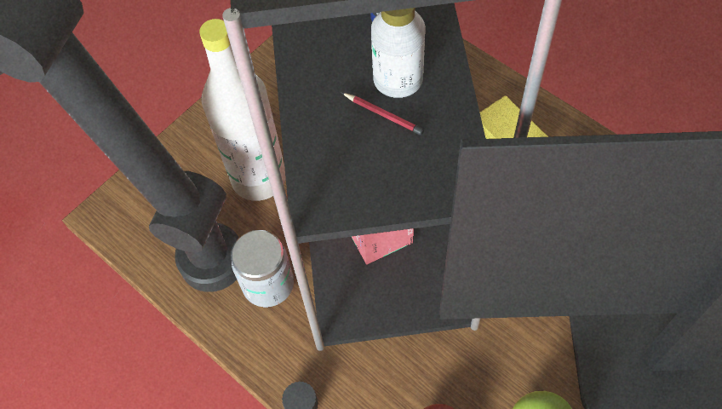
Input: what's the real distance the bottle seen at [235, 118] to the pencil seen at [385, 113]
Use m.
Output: 0.224
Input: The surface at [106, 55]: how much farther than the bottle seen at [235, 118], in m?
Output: 1.210
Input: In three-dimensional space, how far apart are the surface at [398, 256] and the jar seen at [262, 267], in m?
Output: 0.184
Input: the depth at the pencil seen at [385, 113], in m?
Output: 0.770
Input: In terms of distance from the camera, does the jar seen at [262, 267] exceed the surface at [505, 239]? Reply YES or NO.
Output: YES
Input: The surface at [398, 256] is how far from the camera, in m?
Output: 1.027
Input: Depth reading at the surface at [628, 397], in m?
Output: 0.935
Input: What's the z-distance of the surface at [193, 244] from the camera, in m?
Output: 0.906
